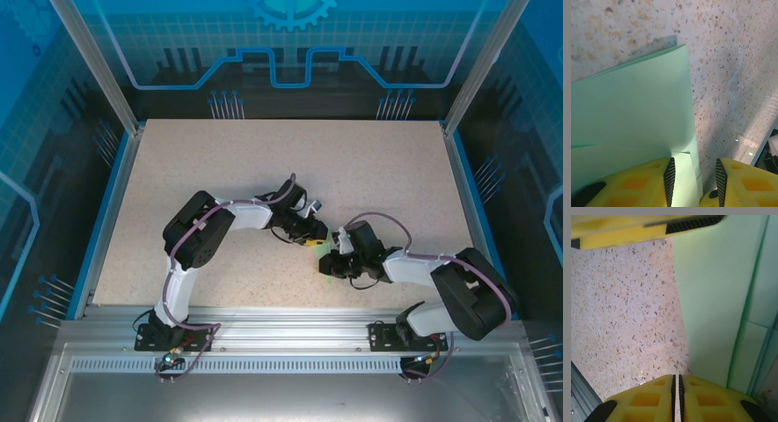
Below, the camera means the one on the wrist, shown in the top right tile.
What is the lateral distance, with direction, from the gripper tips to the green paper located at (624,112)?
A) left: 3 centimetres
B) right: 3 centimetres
A
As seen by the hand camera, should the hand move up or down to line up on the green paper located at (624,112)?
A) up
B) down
A
